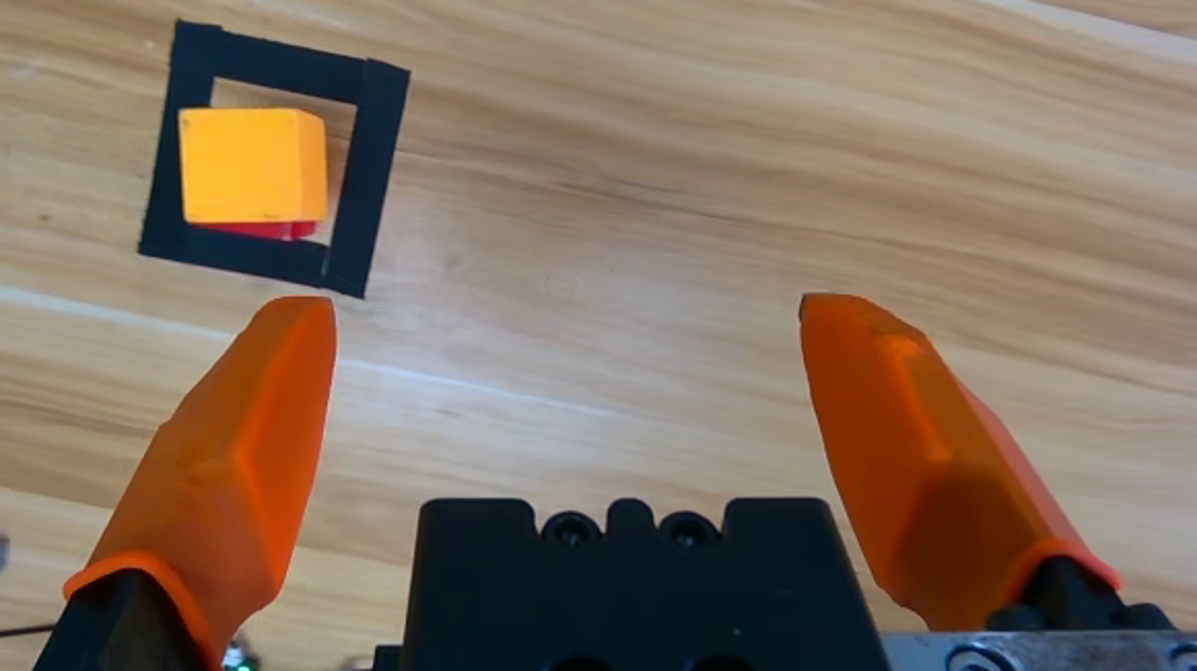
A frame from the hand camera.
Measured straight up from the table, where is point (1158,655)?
29.1 centimeters.
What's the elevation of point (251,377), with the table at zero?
24.6 centimeters.
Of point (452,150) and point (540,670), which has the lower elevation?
Point (452,150).
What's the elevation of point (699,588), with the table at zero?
29.1 centimeters.
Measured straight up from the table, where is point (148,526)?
27.2 centimeters.
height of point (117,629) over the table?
28.4 centimeters.
